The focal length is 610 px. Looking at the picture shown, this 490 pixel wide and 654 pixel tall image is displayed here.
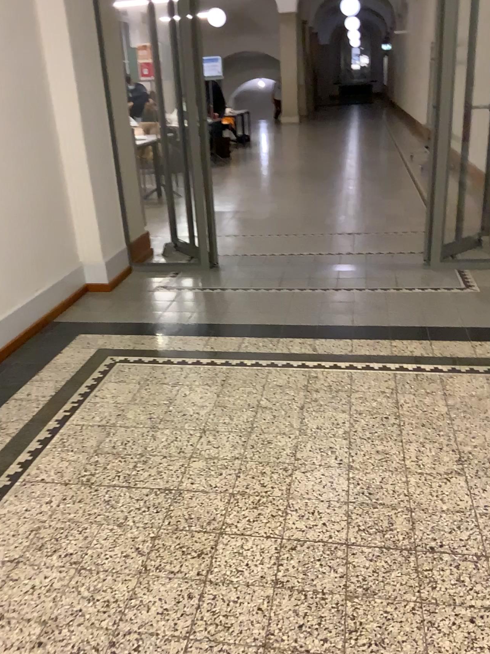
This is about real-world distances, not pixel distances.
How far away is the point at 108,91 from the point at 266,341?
2.42m

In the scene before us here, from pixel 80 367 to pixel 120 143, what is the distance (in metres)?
2.26

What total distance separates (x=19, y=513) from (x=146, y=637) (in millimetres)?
734

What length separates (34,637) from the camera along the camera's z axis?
5.33ft

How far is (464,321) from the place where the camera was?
349 cm

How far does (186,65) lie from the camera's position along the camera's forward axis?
4374 millimetres

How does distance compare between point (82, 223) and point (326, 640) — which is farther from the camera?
point (82, 223)

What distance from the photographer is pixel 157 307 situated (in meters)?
3.99

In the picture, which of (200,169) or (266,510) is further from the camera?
(200,169)

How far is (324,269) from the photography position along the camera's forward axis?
14.7ft

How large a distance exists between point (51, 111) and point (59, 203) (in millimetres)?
597

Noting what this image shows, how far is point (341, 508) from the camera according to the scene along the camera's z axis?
2.05 meters

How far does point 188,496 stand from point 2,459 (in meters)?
0.82

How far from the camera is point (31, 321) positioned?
3716 millimetres

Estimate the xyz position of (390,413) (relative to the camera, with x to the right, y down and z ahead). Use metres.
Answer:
(0.62, 0.37, 2.61)

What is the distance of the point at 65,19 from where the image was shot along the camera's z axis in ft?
12.7

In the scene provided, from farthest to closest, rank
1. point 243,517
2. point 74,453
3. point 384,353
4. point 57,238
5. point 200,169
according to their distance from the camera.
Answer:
1. point 200,169
2. point 57,238
3. point 384,353
4. point 74,453
5. point 243,517

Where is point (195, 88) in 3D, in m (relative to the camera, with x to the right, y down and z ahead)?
(-0.36, -1.73, 4.42)

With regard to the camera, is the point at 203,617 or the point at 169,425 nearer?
the point at 203,617

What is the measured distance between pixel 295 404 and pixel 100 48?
3.13 metres

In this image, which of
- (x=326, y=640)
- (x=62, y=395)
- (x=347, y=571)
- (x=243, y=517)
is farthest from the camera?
(x=62, y=395)

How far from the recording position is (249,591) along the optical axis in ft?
5.68

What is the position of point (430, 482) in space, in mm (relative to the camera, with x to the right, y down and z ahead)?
(647, 543, 2149)
